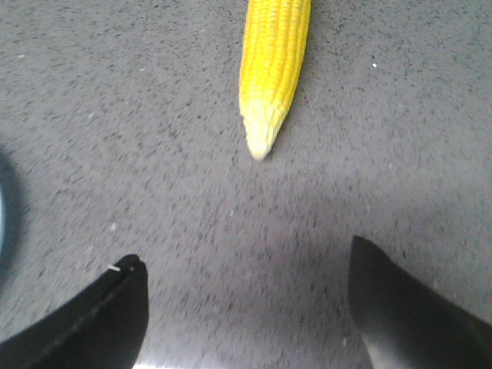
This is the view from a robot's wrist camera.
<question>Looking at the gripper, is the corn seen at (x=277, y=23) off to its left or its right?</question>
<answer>Right</answer>
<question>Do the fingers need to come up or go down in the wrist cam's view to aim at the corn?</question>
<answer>Up</answer>
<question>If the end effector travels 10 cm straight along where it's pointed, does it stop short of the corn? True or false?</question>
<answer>True</answer>
